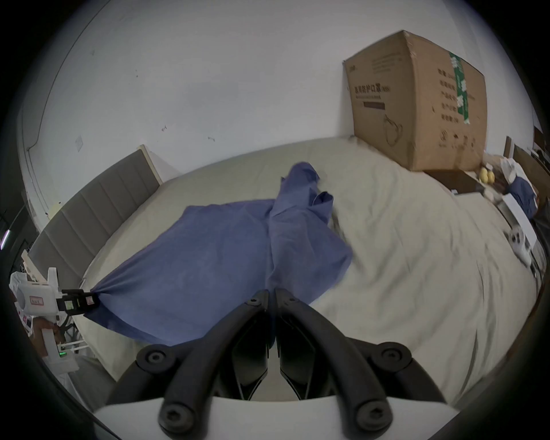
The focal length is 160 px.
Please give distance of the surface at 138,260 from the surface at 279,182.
Roughly 50.4 centimetres.
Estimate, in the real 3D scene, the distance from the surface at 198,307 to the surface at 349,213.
Approximately 34.9 centimetres.
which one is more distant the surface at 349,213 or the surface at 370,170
The surface at 370,170 is deeper.
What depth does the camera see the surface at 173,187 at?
The depth is 88.5 centimetres.
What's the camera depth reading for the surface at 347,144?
It's roughly 72.8 centimetres from the lens.
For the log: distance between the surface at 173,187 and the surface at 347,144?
My estimate is 103.9 centimetres.
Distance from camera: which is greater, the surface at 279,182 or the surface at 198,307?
The surface at 279,182, by depth.
